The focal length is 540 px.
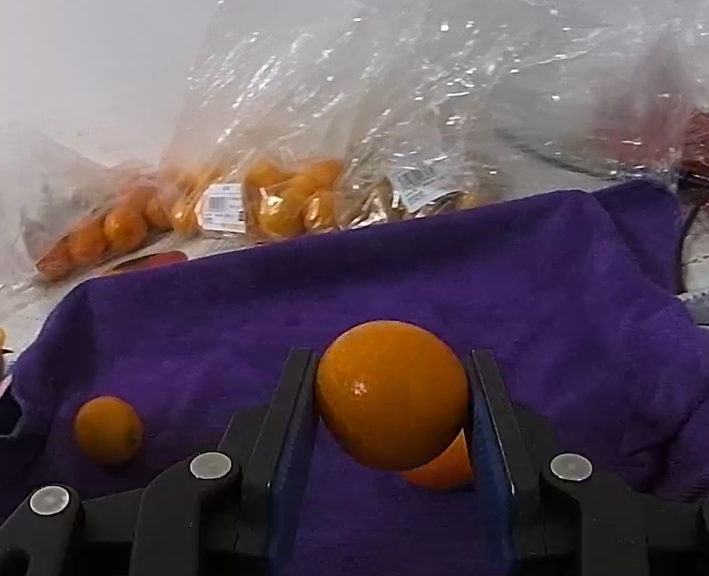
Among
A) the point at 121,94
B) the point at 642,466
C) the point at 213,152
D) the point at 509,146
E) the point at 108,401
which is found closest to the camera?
the point at 642,466

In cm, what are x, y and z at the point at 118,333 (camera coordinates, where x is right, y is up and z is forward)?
(-15.0, -3.2, 32.1)

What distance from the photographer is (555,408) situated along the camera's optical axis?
0.201 m

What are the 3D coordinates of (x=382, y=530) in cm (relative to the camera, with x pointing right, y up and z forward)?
(0.9, -8.8, 18.1)

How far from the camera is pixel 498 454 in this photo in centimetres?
8.5

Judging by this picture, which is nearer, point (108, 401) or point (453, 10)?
point (108, 401)

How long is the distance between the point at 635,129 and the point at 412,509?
0.234 meters

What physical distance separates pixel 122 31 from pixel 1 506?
16.46 inches

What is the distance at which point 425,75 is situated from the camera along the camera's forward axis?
1.039 feet

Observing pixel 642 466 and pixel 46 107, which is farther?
pixel 46 107

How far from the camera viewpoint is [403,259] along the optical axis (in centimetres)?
29.5

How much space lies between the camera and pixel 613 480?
0.240 ft

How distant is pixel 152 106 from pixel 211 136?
113 mm

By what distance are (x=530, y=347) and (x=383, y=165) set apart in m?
0.163

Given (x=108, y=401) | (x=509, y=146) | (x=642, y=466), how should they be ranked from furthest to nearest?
(x=509, y=146), (x=108, y=401), (x=642, y=466)

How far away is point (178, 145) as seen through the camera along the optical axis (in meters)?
0.434

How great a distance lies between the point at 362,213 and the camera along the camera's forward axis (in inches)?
13.81

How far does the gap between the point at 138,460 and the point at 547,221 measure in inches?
9.44

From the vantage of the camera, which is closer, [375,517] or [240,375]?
[375,517]

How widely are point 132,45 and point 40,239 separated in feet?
0.653

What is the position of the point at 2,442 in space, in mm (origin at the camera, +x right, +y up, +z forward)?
(-184, -85, 230)

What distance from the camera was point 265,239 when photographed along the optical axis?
386mm

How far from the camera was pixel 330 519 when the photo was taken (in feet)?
0.621
